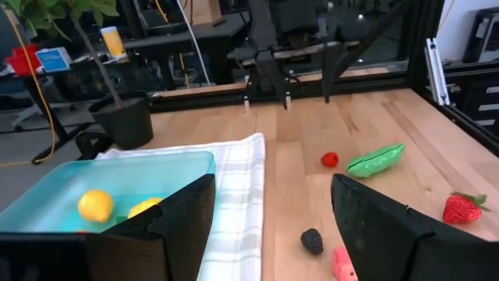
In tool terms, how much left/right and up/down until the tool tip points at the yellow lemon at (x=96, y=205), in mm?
The horizontal and vertical correction to target the yellow lemon at (x=96, y=205) is 223 mm to the left and 141 mm down.

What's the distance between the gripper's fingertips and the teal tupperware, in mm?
The gap between the jaw tips and the teal tupperware is about 343 mm.

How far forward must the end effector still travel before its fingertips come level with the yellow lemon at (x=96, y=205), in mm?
Only counting the approach direction, the yellow lemon at (x=96, y=205) is forward of the fingertip plane by 195 mm.

